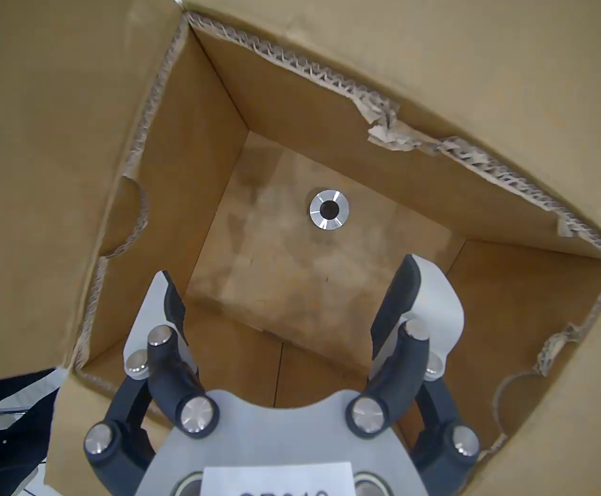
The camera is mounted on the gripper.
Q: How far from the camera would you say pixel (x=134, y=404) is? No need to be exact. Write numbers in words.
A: Three inches.
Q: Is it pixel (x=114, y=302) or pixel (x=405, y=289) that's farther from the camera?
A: Pixel (x=114, y=302).
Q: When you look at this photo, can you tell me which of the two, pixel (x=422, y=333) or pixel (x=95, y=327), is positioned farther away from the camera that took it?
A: Pixel (x=95, y=327).
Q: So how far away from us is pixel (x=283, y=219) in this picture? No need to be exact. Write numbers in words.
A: Eleven inches.
